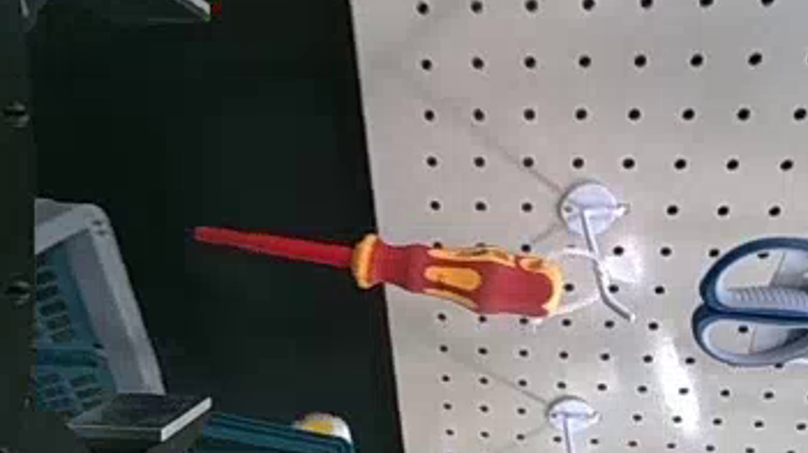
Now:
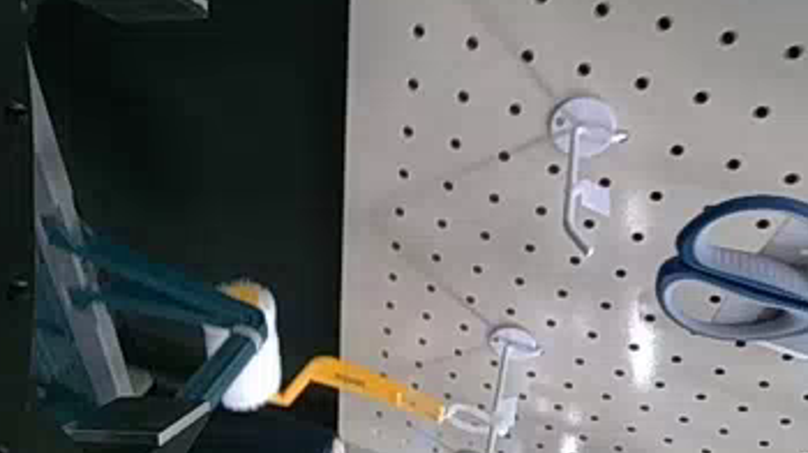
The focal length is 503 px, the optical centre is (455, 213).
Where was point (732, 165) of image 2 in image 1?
[722, 211]
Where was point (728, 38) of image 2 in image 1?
[689, 114]
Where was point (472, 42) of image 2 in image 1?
[479, 161]
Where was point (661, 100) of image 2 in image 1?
[648, 173]
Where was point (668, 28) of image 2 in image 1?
[639, 117]
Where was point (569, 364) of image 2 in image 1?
[628, 422]
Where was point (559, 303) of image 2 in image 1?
[605, 367]
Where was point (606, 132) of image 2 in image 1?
[608, 209]
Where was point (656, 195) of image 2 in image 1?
[665, 250]
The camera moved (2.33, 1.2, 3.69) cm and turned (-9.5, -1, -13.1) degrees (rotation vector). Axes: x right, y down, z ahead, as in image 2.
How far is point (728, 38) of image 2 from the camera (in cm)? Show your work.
In image 1: (689, 114)
Lens distortion: small
Corrected for the turn = (689, 114) rotated by (9.5, 1, 13.1) degrees = (736, 84)
Shift in y = 84 - 38 = 46 px
Pixels from centre = 84 - 213 = -129 px
Depth = (focal length · move down - pixels from centre · move ahead) / shift = (503 · 1.2 - (-129) · 3.69) / 46 = (603.6 - (-476.01)) / 46 = 1079.61 / 46 = 23.5 cm
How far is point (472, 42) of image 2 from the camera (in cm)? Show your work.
In image 1: (479, 161)
Lens distortion: small
Corrected for the turn = (479, 161) rotated by (9.5, 1, 13.1) degrees = (510, 83)
Shift in y = 83 - 42 = 41 px
Pixels from centre = 83 - 213 = -130 px
Depth = (focal length · move down - pixels from centre · move ahead) / shift = (503 · 1.2 - (-130) · 3.69) / 41 = (603.6 - (-479.7)) / 41 = 1083.3 / 41 = 26.4 cm
